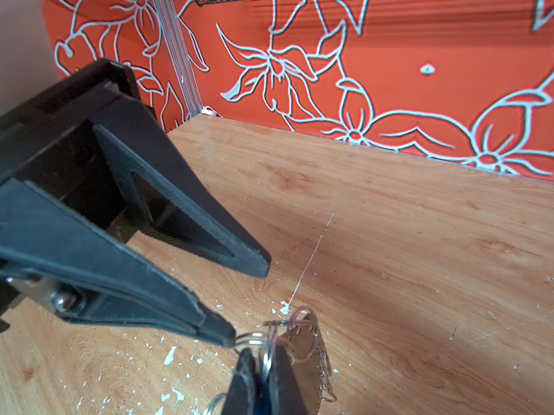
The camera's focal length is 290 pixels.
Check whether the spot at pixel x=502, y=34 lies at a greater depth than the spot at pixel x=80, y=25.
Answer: No
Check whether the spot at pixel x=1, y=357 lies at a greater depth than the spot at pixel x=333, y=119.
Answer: No
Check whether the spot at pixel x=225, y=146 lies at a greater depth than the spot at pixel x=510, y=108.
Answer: Yes
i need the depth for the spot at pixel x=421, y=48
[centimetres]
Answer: 46.5 cm
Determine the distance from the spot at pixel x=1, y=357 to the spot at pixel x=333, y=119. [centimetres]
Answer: 65.9 cm
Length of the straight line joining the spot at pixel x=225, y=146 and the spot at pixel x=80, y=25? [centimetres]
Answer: 39.4 cm
